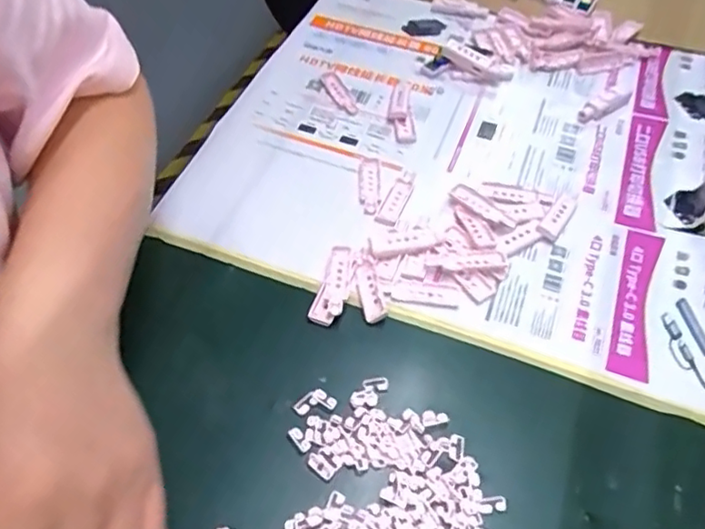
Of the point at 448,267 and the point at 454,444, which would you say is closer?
the point at 454,444

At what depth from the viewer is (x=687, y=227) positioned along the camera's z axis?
1.471 feet

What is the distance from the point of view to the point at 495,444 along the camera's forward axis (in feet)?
1.150

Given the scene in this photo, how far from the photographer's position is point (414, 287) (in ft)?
1.354

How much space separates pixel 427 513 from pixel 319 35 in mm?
446

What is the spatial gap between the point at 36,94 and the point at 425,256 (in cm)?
25.1

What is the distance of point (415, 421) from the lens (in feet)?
1.174

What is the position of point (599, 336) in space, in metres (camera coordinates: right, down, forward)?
(0.157, 0.046, 0.398)

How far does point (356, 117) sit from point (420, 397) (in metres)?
0.258

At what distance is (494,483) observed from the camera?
0.338 meters

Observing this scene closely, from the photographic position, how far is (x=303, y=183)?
1.598ft

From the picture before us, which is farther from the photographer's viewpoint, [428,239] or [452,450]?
[428,239]

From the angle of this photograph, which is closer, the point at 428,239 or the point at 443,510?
the point at 443,510

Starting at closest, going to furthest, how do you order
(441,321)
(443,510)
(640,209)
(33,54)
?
1. (33,54)
2. (443,510)
3. (441,321)
4. (640,209)

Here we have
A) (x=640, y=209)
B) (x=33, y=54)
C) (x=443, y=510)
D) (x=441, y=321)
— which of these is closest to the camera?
(x=33, y=54)

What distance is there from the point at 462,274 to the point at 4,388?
0.278 m

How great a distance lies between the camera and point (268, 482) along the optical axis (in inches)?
13.21

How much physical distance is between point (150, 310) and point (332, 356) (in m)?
0.116

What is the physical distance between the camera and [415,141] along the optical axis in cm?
51.4

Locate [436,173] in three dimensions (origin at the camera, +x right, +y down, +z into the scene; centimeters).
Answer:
(6.6, -7.2, 49.2)

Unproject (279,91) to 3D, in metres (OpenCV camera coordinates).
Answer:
(-0.063, -0.150, 0.541)

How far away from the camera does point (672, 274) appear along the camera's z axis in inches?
16.79

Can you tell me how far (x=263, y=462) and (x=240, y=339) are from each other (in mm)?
80
